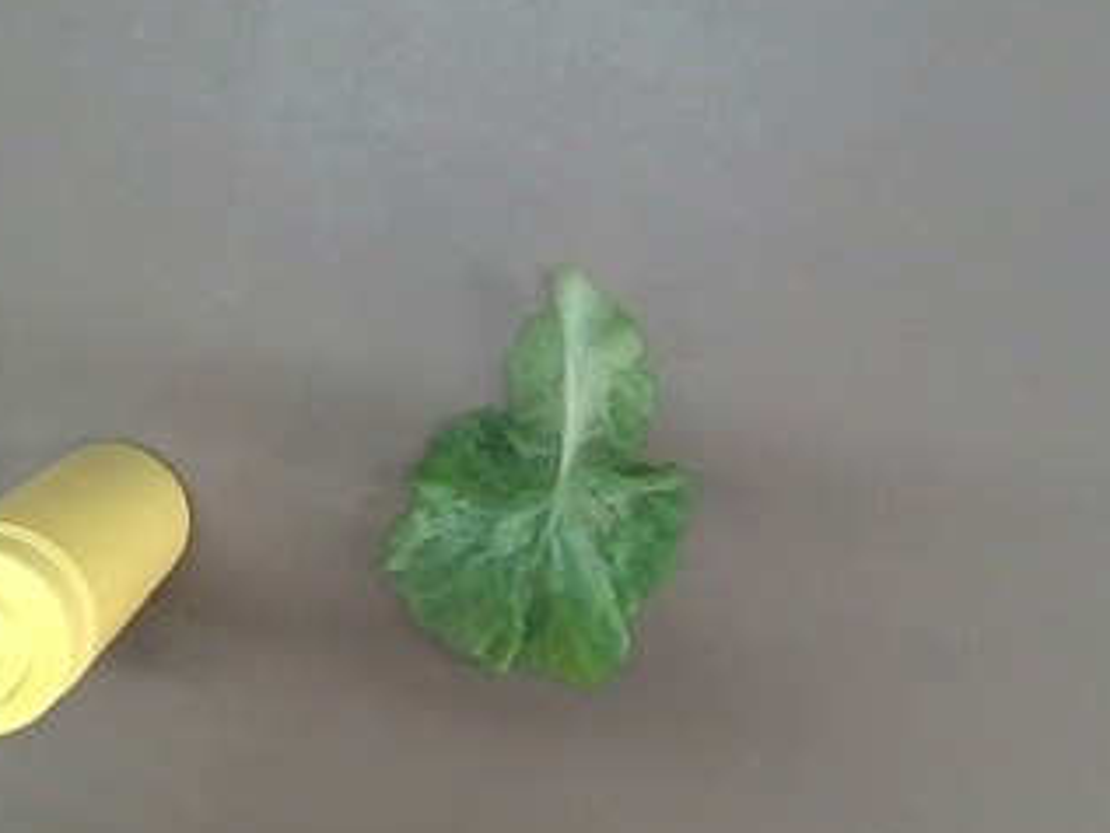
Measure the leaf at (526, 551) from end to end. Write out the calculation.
Actual span: about 14.4 cm
Edges: (459, 653), (649, 367)
Span in the image = sqrt((649 - 459)^2 + (653 - 367)^2) = 343 px
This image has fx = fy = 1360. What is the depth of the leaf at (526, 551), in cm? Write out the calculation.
Distance = focal length * actual span / span in the image = 1360 * 14.4 / 343 = 57.1 cm
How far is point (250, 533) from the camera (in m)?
0.57
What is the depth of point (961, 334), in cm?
55.2
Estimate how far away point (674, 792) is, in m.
0.59
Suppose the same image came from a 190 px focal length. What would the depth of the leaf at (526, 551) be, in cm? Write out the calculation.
Distance = focal length * actual span / span in the image = 190 * 14.4 / 343 = 8.0 cm
